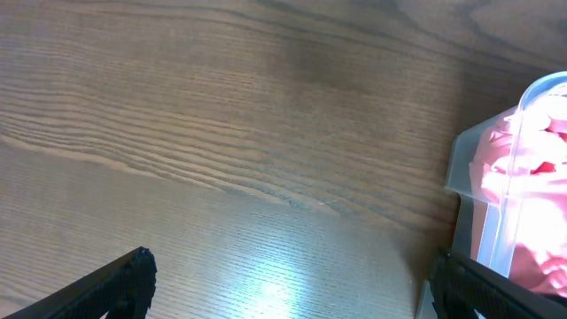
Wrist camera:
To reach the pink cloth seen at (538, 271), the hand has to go right.
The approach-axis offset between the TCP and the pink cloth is nine centimetres.
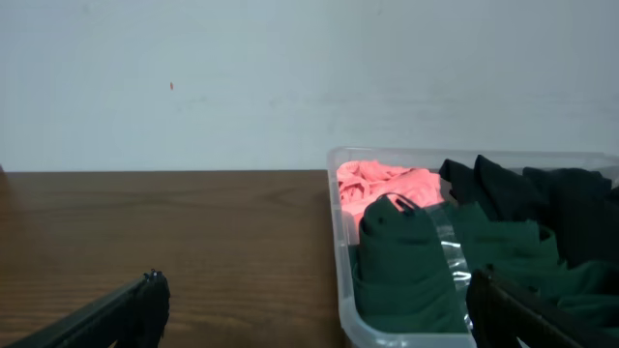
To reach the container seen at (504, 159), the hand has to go right.
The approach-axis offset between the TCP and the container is thirty-one centimetres.
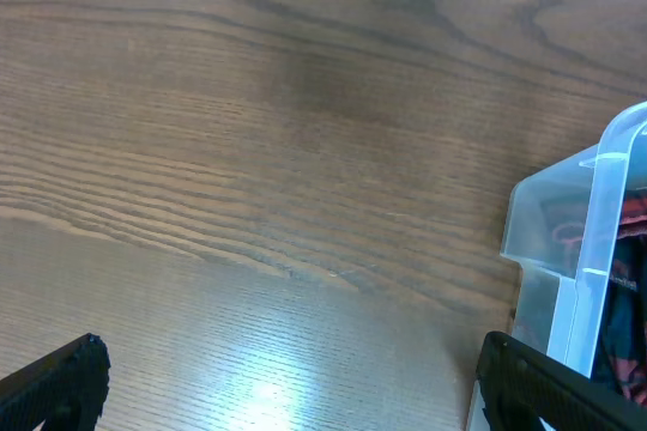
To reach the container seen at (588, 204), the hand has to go right.
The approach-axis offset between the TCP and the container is eleven centimetres.
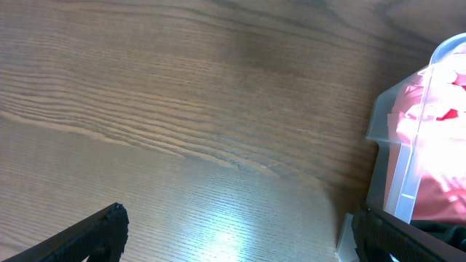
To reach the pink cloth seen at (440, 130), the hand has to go right.
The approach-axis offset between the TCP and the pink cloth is twelve centimetres.
